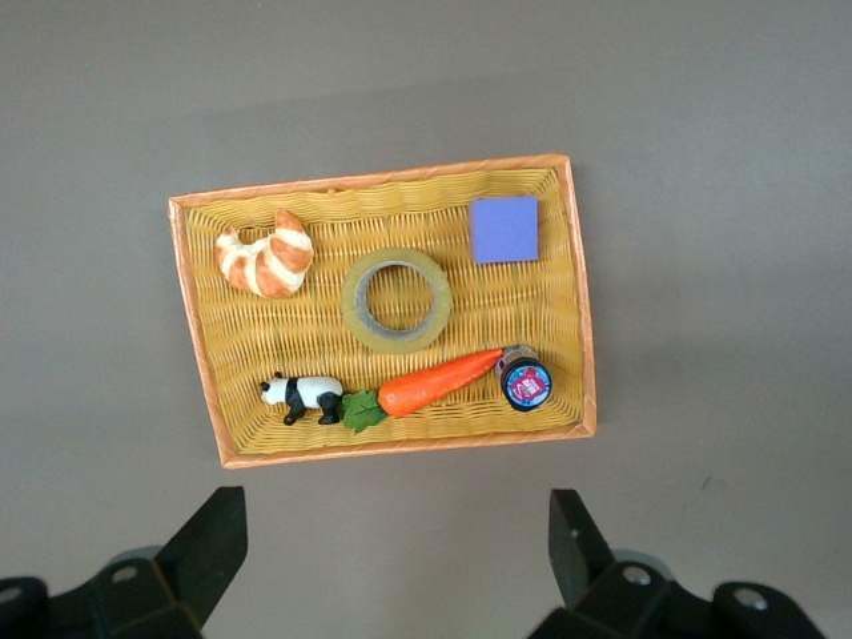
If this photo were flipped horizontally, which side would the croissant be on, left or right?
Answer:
right
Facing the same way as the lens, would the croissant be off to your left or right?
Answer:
left
